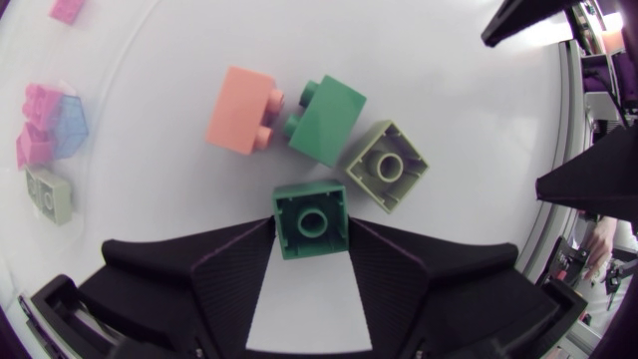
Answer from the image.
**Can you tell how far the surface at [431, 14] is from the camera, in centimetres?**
11.1 cm.

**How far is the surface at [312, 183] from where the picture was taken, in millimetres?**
109 mm.

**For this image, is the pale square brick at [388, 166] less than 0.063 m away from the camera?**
No.

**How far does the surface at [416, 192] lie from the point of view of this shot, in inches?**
4.9 in.

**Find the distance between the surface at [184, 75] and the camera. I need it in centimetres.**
10.4 cm.

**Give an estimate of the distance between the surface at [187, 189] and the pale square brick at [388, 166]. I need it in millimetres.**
106 mm.

